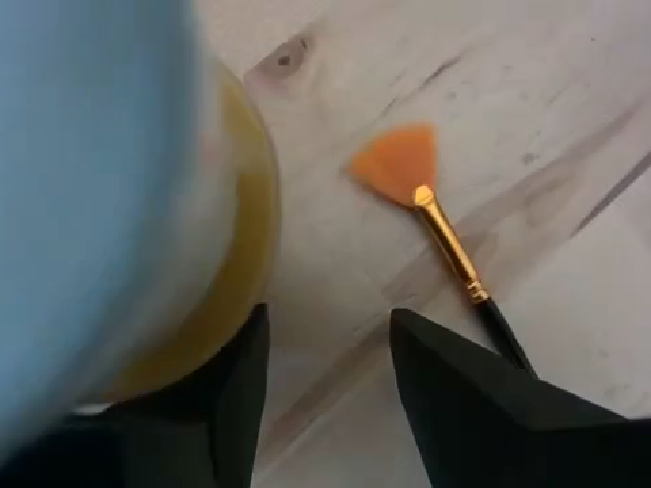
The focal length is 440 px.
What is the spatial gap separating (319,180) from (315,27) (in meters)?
0.037

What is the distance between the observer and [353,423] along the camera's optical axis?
0.101 metres

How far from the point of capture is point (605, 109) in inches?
4.45

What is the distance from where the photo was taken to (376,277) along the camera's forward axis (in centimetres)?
10.3

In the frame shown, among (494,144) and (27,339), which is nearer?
(27,339)

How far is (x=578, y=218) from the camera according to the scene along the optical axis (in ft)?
0.364

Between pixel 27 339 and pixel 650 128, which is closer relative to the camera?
pixel 27 339

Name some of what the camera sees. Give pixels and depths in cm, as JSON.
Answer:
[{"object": "yellow bottle", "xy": [229, 259], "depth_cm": 10.1}, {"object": "orange fan brush", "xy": [433, 217], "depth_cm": 10.5}]

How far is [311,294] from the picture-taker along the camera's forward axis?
101 mm

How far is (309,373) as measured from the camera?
10.1 centimetres

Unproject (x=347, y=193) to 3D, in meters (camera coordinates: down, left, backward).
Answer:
(-0.012, -0.005, -0.103)

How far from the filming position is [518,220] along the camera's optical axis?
0.109 m

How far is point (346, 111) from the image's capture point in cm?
10.4

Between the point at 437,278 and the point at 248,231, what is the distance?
0.149ft

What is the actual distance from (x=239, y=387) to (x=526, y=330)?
0.072 meters

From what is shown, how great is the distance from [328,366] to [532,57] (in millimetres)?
89

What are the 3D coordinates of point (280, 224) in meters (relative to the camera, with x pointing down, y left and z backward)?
(-0.005, 0.011, -0.101)
